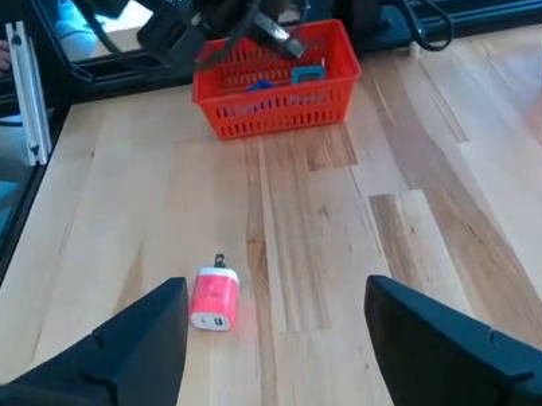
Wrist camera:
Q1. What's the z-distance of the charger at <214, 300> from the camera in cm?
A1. 28.7 centimetres

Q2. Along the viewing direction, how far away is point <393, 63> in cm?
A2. 49.5 centimetres

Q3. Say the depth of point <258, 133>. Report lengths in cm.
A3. 43.8 centimetres

